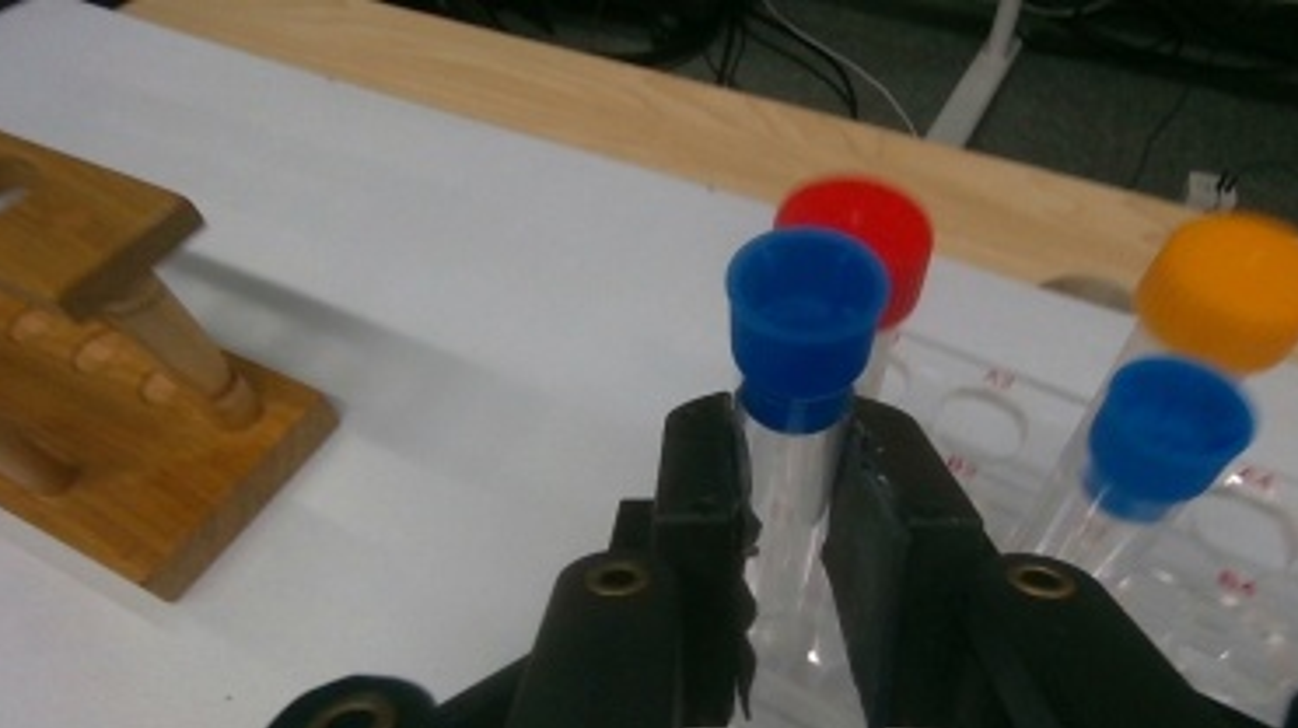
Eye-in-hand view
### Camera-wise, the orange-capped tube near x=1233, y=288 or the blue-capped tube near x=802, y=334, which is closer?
the blue-capped tube

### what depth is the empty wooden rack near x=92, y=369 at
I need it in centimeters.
23.4 cm

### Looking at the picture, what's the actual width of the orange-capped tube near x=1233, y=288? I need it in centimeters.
2.3 cm

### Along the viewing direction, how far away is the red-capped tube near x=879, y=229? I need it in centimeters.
9.6 cm

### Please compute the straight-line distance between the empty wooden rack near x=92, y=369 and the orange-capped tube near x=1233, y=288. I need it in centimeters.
29.3 cm

